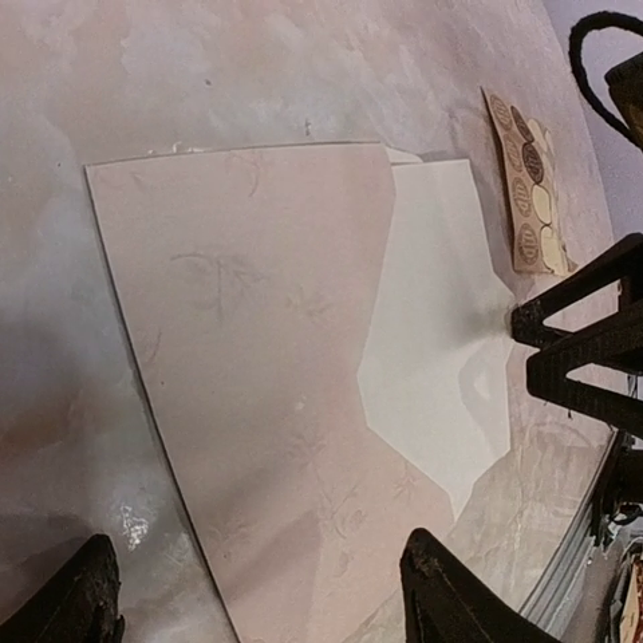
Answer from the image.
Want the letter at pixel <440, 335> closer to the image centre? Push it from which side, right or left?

Right

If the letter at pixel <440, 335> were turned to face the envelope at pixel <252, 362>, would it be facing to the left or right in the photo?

Left

